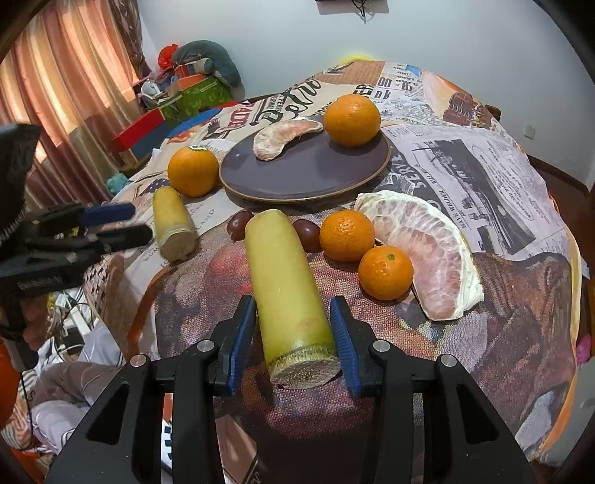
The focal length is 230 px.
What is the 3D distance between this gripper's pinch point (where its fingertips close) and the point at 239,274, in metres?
0.053

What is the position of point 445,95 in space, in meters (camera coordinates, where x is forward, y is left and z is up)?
(0.350, -0.354, 0.348)

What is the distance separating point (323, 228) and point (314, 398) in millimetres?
103

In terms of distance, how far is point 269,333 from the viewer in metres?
0.100

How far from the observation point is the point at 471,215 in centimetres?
15.5

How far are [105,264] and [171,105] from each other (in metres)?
1.581

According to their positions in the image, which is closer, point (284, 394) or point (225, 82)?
point (284, 394)

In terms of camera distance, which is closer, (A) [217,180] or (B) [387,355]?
(B) [387,355]

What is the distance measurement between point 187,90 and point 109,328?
5.211ft

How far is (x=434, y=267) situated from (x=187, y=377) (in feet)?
0.450

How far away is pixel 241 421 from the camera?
0.097m

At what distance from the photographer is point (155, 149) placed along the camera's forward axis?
2.333 feet

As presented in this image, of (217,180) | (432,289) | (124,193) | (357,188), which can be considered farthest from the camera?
(124,193)

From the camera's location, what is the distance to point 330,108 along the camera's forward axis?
0.225 metres

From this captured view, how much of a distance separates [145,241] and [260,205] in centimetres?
10.9

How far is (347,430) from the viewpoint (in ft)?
0.270

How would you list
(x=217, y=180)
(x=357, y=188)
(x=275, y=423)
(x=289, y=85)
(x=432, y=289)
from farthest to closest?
(x=289, y=85), (x=217, y=180), (x=357, y=188), (x=432, y=289), (x=275, y=423)

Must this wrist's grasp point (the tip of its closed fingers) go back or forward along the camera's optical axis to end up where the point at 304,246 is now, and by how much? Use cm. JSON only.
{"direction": "forward", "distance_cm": 3.5}

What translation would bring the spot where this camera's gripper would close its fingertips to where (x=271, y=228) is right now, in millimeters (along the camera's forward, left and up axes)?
(13, 13, 48)

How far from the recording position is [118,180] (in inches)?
50.65

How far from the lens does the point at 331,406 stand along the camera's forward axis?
9.3 centimetres

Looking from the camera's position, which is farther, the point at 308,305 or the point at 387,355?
the point at 308,305

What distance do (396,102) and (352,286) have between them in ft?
1.386

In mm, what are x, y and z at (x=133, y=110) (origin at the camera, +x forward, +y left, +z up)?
(1237, 1224, 1063)

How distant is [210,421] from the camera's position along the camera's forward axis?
48mm

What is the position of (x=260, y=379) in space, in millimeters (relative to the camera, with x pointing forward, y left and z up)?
(109, 16, -71)

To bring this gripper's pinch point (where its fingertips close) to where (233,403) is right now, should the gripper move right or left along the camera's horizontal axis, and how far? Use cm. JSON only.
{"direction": "left", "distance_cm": 3.3}
